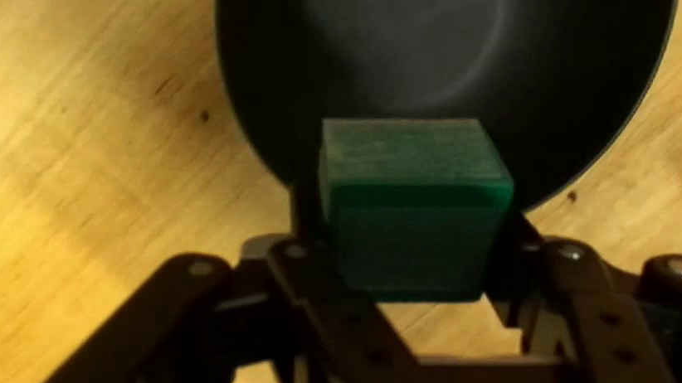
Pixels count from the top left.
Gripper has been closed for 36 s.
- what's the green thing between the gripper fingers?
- a green block
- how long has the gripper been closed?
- 36 s
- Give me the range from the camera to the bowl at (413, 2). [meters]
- approx. 0.308 meters
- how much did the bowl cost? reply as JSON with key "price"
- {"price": "can't tell from the photo"}
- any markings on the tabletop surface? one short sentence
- It has a wood grain with a few small dark spots.
